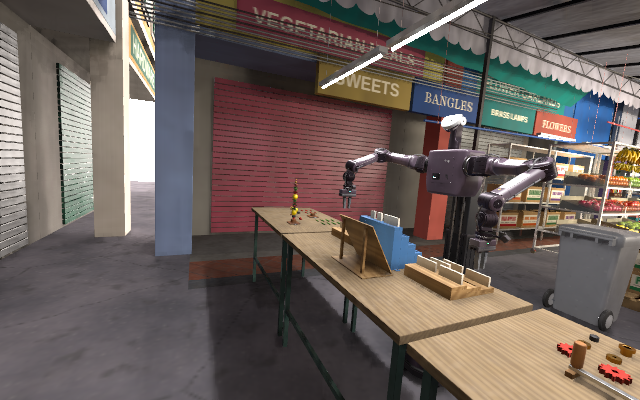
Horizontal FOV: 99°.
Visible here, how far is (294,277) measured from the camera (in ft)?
10.34

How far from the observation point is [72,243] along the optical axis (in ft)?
12.34

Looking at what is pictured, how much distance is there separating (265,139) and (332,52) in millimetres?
1760

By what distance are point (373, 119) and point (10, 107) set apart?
5.26 m

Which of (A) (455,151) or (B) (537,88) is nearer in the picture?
(A) (455,151)

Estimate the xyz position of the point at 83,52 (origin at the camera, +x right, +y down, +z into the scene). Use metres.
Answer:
(-3.737, -2.331, 4.359)

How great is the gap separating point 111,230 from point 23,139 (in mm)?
1520

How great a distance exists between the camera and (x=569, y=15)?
4.00 m

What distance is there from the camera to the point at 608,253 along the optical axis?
2.43 m

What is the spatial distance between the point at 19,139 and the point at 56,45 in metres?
1.86

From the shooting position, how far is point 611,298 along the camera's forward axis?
8.137 ft

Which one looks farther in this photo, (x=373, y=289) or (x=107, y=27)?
(x=107, y=27)

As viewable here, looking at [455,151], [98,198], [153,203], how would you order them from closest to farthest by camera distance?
1. [455,151]
2. [98,198]
3. [153,203]

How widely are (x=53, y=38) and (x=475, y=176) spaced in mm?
5612

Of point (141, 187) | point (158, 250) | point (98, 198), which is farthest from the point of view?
point (141, 187)

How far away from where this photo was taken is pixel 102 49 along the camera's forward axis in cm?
384.3

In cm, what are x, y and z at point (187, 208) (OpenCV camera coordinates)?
(-171.7, 11.0, 357.5)

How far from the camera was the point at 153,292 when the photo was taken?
257.7 centimetres

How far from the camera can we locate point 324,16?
159.37 inches

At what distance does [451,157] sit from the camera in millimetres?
1593

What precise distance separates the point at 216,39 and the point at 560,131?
7845 mm

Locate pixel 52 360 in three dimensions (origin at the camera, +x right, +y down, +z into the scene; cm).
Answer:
(-161.4, 96.9, 166.5)

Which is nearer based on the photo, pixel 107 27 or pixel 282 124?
pixel 107 27
